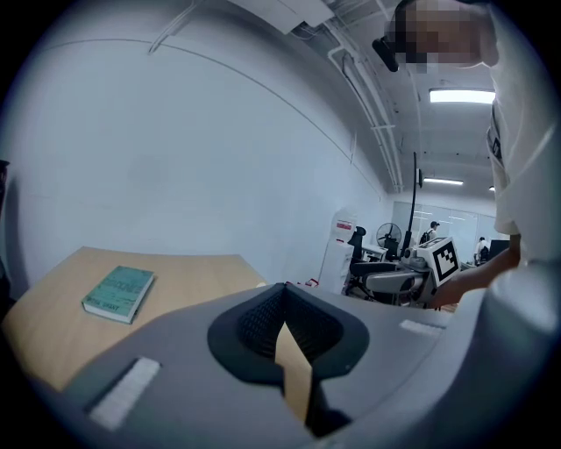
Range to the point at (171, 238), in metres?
0.636m
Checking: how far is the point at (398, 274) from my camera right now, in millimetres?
154mm
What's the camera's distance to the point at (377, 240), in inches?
135.7in
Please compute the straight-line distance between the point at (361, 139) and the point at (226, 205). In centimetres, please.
264.6cm
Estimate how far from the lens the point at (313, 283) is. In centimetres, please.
114.9cm
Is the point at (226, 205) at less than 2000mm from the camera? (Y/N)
Y
